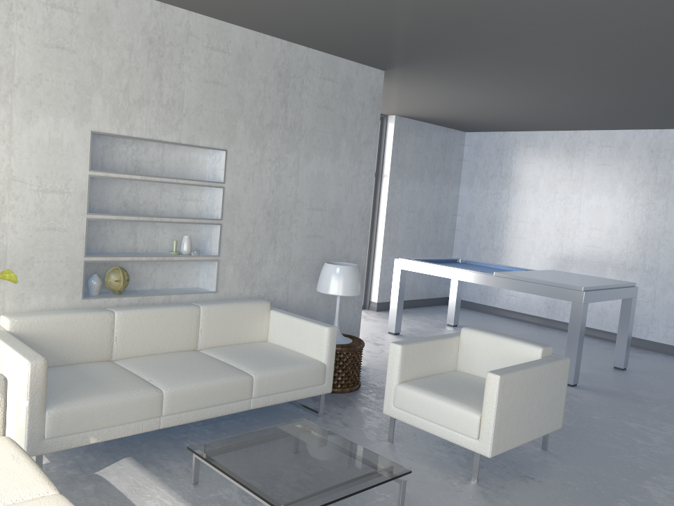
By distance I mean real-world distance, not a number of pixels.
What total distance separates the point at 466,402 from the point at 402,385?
0.41 meters

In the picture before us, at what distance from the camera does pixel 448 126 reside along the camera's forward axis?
8.35m

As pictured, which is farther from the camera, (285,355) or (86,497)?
(285,355)

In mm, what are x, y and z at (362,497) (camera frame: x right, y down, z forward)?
(121, 1174, 2978)

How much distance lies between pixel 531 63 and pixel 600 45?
66 centimetres

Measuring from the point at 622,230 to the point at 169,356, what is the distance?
5.69 m

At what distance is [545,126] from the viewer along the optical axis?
7.54m

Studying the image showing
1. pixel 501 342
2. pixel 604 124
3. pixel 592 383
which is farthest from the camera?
pixel 604 124

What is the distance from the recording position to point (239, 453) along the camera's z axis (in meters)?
2.90

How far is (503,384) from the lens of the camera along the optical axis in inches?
125

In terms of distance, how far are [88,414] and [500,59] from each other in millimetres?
3512

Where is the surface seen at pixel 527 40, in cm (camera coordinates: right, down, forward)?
(120, -133, 390)

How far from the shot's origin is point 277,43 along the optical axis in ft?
14.4

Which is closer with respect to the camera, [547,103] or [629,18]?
[629,18]

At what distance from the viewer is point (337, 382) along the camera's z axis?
14.8 ft

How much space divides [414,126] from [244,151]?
13.7 ft

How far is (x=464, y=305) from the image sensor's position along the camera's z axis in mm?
8863

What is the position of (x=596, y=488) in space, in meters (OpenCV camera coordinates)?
(1.38, 1.26, 3.31)

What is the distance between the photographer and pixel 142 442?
133 inches

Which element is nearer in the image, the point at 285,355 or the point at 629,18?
the point at 629,18

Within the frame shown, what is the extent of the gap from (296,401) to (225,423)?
0.65 meters

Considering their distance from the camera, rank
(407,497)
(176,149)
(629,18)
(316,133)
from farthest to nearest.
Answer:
(316,133) > (176,149) > (629,18) > (407,497)

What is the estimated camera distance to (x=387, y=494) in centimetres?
303
